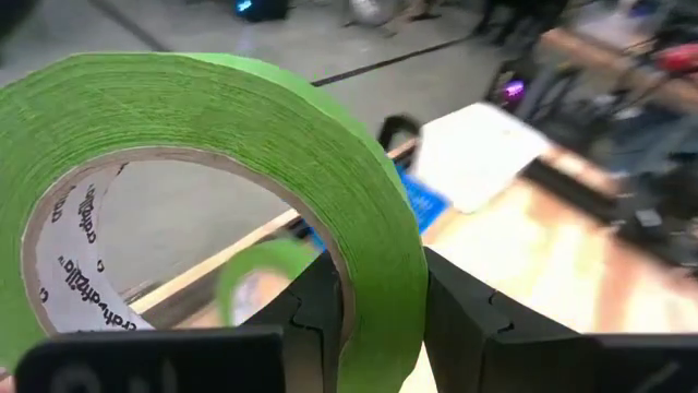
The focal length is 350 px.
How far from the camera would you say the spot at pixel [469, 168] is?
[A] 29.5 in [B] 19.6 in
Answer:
B
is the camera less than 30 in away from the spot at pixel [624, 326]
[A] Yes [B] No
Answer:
A
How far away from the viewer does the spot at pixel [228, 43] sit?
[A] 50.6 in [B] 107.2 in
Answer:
B
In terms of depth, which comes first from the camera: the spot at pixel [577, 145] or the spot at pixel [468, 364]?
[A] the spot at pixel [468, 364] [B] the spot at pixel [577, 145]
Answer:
A
